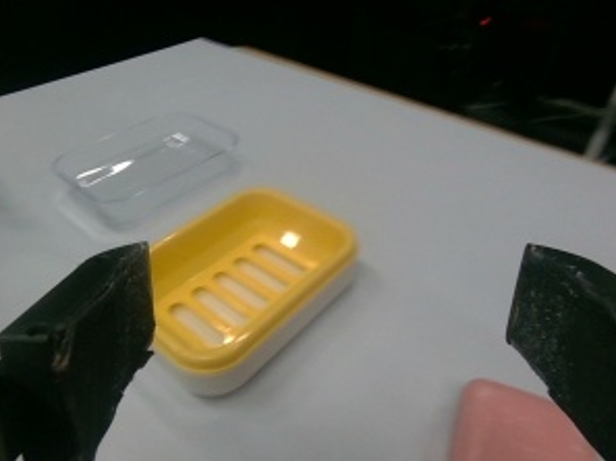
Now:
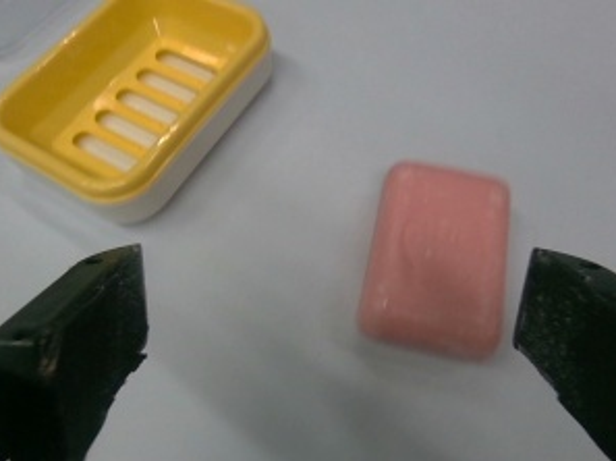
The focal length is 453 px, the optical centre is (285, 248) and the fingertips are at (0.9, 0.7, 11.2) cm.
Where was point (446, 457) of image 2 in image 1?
out of view
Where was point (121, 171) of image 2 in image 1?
[206, 344]
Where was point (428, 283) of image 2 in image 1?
out of view
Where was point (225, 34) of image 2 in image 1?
[317, 240]
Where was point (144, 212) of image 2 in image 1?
[222, 388]
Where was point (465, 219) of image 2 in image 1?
[551, 450]
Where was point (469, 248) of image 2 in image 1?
out of view
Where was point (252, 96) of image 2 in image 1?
[336, 295]
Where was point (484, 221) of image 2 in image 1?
[570, 456]
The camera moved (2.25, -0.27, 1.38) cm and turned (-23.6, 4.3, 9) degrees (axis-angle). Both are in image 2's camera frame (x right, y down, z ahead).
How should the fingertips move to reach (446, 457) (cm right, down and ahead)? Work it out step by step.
Same point in image 1: out of view, so can't triangulate
Estimated depth ≈ 17.4 cm
Right of the camera = (x - centre x) * depth / focal length = (446 - 285) * 17.4 / 453 = 6.2 cm
Down from the camera = (y - centre y) * depth / focal length = (457 - 248) * 17.4 / 453 = 8.0 cm
From the fingertips = (right, down, depth) - fingertips = (6.2, 8.0, 17.4) - (0.9, 0.7, 11.2) = (5.3, 7.3, 6.2) cm
Is that point where the fingertips would close? no
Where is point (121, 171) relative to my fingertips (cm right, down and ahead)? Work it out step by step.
Same point in image 1: (206, 344)
Lens distortion: small
With the camera's turn undone = (206, 344) rotated by (23.6, -4.3, -9) degrees = (172, 170)
Disparity in x = 172 - 121 = 51 px
Pixels from centre = 172 - 285 = -113 px
Depth = (focal length * move right - pixels from centre * move ahead) / disparity = (453 * 2.25 - (-113) * 1.38) / 51 = (1019.25 - (-155.94)) / 51 = 1175.19 / 51 = 23.0 cm
Right of the camera = (x - centre x) * depth / focal length = (121 - 285) * 23.0 / 453 = -8.3 cm
Down from the camera = (y - centre y) * depth / focal length = (171 - 248) * 23.0 / 453 = -3.9 cm
From the fingertips = (right, down, depth) - fingertips = (-8.3, -3.9, 23.0) - (0.9, 0.7, 11.2) = (-9.2, -4.6, 11.8) cm
Is that point where the fingertips would close? no
